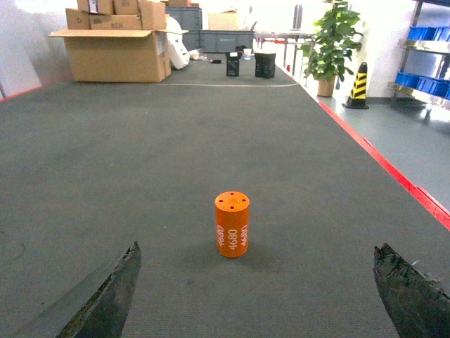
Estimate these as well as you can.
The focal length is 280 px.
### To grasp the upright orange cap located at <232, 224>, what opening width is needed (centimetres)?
Around 4.1 centimetres

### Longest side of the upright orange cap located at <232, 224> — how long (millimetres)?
Around 88 millimetres

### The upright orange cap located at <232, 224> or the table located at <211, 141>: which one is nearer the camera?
The upright orange cap

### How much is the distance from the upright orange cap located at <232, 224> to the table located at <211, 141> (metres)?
Around 0.438 metres

